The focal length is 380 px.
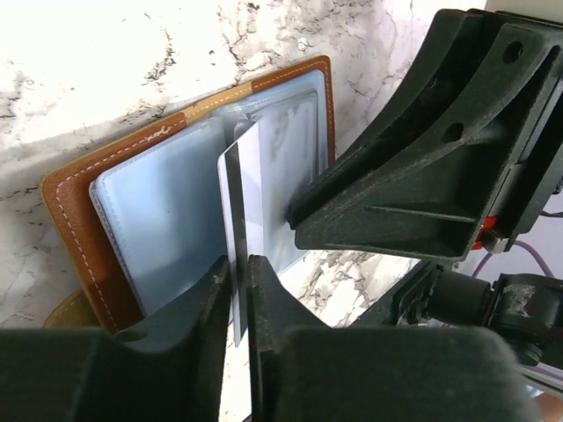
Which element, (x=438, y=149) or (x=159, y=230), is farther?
(x=438, y=149)

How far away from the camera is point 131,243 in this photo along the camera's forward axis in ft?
0.387

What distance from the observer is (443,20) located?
0.175m

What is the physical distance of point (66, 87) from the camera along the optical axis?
11.2 cm

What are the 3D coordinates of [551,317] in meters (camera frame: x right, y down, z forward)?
(0.255, 0.101, 0.372)

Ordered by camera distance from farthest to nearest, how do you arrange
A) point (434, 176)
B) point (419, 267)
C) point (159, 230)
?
1. point (419, 267)
2. point (434, 176)
3. point (159, 230)

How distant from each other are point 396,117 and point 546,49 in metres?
0.060

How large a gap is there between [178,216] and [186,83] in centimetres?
5.2

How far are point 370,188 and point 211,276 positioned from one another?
84mm

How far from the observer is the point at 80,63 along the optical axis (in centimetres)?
11.3

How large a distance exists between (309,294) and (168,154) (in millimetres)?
164

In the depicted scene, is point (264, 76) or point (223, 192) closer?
point (223, 192)

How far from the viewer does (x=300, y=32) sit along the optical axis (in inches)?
7.48

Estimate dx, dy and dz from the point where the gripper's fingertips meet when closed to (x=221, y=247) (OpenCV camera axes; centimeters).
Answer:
(-0.9, -0.5, 0.9)

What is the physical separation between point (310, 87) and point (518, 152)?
9.4cm

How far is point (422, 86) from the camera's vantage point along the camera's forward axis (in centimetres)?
17.7

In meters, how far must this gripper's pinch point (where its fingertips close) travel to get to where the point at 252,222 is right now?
0.018

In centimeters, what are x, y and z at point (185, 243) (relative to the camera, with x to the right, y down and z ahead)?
(-3.5, 1.2, 13.8)

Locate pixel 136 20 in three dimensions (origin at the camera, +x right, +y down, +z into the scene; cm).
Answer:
(-4.8, -6.3, 12.4)

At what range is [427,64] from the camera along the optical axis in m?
0.178

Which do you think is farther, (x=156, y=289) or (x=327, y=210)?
(x=327, y=210)

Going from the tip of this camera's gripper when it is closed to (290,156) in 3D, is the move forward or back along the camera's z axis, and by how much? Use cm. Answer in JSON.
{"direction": "forward", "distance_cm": 4.0}

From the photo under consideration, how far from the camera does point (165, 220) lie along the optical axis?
0.129m

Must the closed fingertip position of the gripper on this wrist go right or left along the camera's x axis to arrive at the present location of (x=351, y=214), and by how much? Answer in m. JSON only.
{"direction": "right", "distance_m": 0.048}

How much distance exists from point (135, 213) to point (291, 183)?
0.307ft

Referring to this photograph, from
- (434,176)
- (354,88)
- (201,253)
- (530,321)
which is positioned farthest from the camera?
(530,321)

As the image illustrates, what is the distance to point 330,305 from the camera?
0.289 meters
